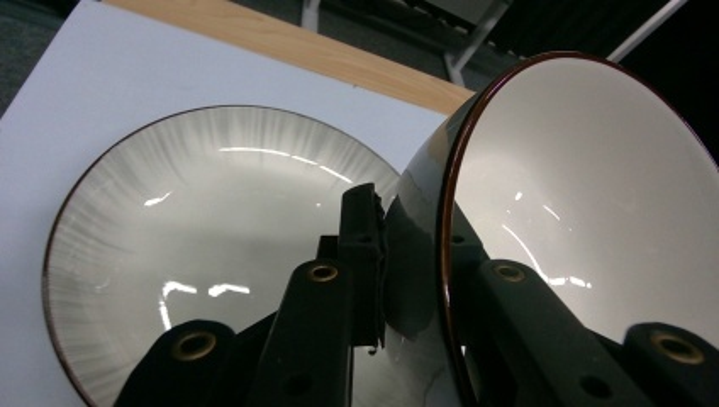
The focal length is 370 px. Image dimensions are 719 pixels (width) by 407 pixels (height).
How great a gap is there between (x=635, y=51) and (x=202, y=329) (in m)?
2.503

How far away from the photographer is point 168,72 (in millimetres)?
240

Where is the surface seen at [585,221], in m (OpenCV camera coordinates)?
(0.106, 0.009, 0.170)

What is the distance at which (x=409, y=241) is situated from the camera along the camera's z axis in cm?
8.6

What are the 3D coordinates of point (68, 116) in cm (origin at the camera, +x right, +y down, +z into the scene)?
(-15.4, -4.6, 19.4)

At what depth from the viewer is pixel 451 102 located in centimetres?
41.7

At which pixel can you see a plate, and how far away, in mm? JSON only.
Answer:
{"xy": [195, 229], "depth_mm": 181}

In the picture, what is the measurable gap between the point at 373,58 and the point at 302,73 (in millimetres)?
131

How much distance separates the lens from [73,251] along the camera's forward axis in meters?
0.138

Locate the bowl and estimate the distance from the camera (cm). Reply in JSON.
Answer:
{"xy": [585, 195], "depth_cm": 16.9}

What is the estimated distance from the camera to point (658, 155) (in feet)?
0.495

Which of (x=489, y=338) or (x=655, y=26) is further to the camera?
(x=655, y=26)

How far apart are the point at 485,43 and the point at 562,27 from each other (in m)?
0.424

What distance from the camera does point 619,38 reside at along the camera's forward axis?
2.135m

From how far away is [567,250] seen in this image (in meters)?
0.171

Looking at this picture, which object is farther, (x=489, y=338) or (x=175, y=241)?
(x=175, y=241)

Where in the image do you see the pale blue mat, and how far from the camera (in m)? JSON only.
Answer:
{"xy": [58, 94], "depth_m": 0.198}

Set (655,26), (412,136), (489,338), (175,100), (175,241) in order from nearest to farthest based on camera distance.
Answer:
1. (489,338)
2. (175,241)
3. (175,100)
4. (412,136)
5. (655,26)

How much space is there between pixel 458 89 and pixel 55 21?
1152 mm

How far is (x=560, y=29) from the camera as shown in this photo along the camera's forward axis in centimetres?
209.8
